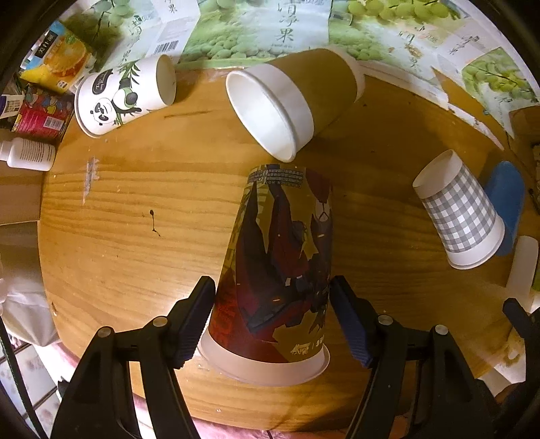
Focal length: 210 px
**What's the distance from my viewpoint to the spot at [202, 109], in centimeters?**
15.1 centimeters from the camera.

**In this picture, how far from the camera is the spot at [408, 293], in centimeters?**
Close to 17.9 centimeters.

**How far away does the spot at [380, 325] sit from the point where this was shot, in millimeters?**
67 millimeters, roughly.

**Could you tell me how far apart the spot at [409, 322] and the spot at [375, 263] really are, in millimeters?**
It comes to 105 millimeters.

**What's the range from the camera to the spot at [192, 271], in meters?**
0.164 meters from the camera.

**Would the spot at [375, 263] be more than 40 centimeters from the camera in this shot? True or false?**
false

